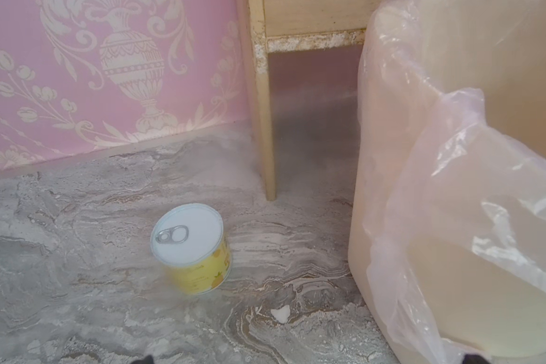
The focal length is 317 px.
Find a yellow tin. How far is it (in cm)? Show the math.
Position in the image: (191, 249)
Edge pixels: (178, 206), (205, 291)
Size in the image = √((205 - 178)² + (291 - 206)²) = 89 px
Physical size ≈ 9.3 cm
Distance = focal length × physical size / size in the image = 317 × 9.3 / 89 = 33.1 cm
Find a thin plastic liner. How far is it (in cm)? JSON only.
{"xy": [520, 188], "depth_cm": 11.0}
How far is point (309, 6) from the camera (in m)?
0.329
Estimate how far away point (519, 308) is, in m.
0.157
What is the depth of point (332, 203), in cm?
44.5
